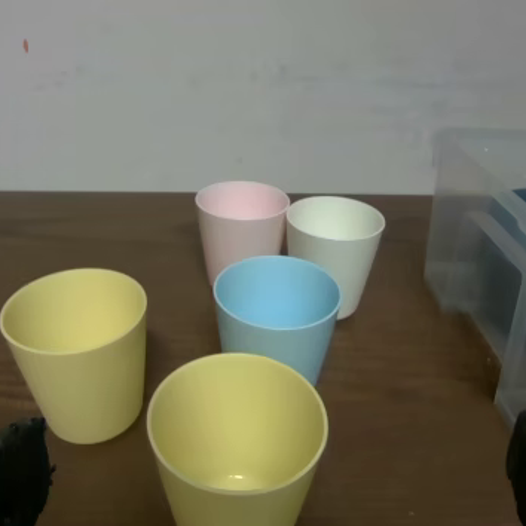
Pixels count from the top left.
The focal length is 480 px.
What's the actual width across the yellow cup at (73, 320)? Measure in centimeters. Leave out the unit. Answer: 6.6
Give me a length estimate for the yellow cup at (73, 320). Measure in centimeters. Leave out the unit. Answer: 9.9
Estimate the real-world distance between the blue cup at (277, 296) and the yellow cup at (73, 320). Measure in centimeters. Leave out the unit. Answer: 12.8
